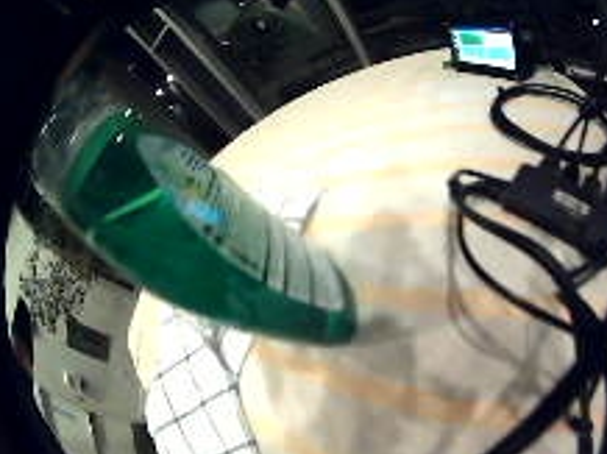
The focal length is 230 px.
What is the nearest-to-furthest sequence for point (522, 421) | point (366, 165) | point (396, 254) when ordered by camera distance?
point (522, 421)
point (396, 254)
point (366, 165)

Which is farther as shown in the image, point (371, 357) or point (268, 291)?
point (371, 357)

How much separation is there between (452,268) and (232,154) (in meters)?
0.648

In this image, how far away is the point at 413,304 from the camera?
13.0cm

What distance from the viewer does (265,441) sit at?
0.432ft

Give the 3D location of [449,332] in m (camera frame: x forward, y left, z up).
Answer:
(0.106, -0.085, -0.062)

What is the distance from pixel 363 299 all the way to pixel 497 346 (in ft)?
0.322

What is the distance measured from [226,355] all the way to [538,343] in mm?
264

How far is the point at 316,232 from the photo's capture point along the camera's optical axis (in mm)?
226

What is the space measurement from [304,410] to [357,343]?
0.221 ft

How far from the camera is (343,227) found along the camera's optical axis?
0.208 metres

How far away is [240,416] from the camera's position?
156 mm

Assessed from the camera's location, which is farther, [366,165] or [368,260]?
[366,165]

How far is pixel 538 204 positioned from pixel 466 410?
0.141 meters

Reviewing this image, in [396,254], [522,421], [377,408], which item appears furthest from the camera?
[396,254]

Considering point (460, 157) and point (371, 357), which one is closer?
point (371, 357)

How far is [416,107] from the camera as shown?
0.264 m

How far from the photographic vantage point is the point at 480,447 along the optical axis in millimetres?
53

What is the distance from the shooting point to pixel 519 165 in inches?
5.12

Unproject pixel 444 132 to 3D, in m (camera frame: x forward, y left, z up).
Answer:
(0.204, -0.144, 0.110)

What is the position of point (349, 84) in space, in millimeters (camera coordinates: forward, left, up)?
(480, -88, 345)

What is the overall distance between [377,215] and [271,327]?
5.20 inches

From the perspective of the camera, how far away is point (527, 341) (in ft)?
0.233
